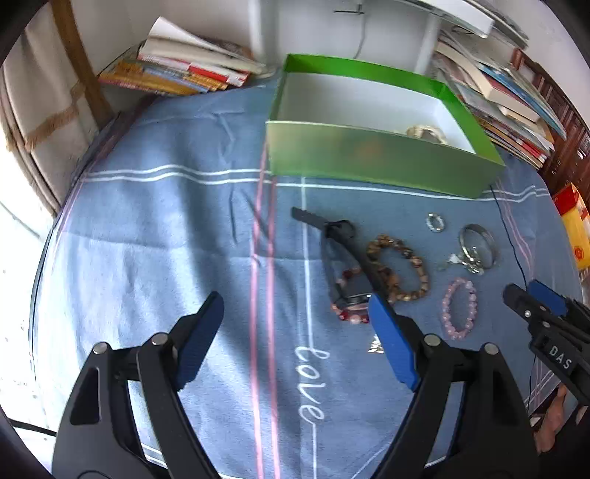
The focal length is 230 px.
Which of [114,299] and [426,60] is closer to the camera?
[114,299]

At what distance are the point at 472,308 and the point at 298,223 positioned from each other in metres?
0.201

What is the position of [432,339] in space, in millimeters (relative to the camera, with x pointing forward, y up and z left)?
(68, -40, -52)

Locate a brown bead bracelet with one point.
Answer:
(399, 266)

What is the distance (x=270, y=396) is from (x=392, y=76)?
0.438m

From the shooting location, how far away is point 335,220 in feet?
0.703

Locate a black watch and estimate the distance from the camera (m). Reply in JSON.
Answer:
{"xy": [344, 258], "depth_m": 0.197}

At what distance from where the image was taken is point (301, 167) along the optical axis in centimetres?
22.5

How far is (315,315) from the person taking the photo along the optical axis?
173 millimetres

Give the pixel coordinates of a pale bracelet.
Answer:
(425, 132)

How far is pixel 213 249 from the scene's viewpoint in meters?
0.197

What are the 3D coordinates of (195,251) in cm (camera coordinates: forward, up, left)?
(19.3, -1.6, 9.1)

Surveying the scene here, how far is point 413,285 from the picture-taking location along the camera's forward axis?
184mm

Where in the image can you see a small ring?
[435,221]

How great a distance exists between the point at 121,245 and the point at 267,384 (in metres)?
0.207

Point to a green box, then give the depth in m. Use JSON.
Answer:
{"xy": [383, 162], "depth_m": 0.205}

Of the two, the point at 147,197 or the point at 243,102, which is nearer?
the point at 147,197

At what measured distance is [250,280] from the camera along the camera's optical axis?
185 mm

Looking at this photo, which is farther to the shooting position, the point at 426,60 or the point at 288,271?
the point at 426,60

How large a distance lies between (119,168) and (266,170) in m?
0.233

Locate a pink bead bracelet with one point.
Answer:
[459,307]

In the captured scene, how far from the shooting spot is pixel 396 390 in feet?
0.461

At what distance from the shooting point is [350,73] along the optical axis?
0.284 metres
